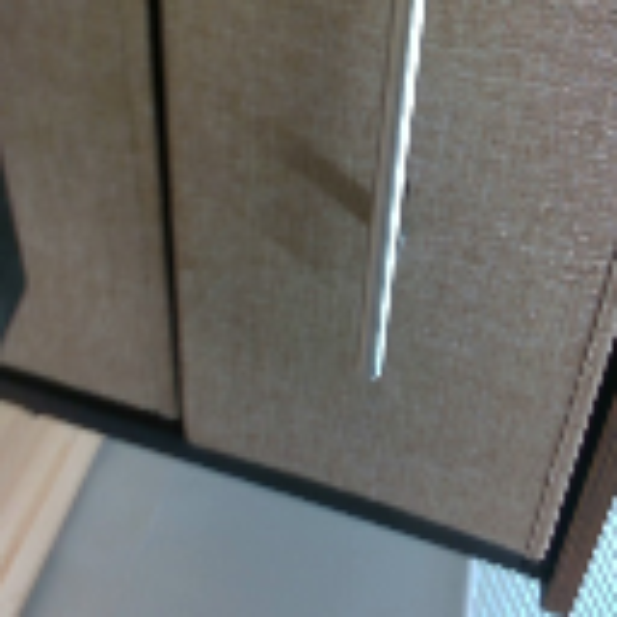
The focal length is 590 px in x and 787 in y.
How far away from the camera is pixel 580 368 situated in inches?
11.02

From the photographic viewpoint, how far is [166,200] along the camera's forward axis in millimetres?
301

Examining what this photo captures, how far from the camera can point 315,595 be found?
695 mm

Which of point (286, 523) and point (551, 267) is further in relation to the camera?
point (286, 523)

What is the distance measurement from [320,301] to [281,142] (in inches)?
2.49

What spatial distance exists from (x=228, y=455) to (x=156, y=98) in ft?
0.530

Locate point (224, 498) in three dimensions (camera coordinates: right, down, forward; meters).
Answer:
(-0.109, 0.184, 0.763)

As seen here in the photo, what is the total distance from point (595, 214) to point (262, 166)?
0.145m

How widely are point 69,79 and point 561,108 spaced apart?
0.219m

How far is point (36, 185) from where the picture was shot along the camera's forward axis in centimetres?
31.2

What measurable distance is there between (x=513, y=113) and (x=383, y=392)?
12.4cm

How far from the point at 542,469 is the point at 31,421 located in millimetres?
504

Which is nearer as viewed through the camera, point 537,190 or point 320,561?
point 537,190

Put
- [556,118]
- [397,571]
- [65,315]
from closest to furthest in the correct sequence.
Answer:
1. [556,118]
2. [65,315]
3. [397,571]

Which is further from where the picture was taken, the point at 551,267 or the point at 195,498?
the point at 195,498

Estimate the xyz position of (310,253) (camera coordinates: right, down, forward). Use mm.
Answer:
(1, -20, 289)

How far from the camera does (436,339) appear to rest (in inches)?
11.47

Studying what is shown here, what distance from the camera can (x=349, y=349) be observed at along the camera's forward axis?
306mm

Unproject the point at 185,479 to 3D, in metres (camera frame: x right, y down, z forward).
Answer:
(-0.161, 0.169, 0.779)

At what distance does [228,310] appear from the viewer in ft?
1.030

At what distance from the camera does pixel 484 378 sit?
294mm

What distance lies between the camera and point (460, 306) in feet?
0.922

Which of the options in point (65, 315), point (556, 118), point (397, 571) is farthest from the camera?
point (397, 571)
